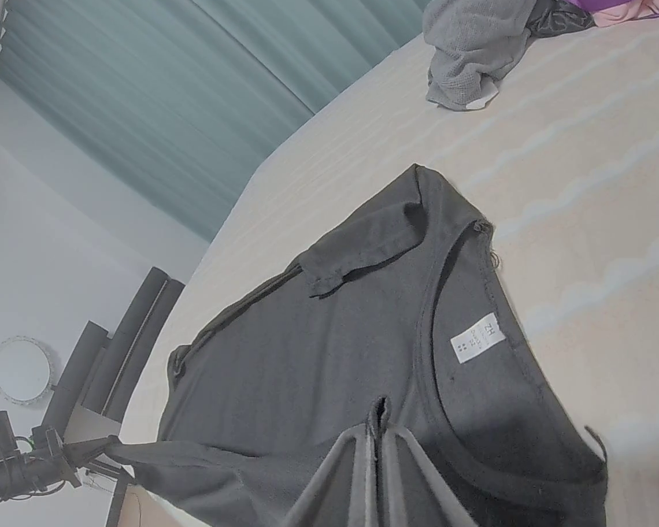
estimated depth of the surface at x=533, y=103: 24 cm
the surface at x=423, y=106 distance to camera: 43 cm
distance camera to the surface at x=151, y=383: 72 cm
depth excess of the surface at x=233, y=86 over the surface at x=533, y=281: 143 cm
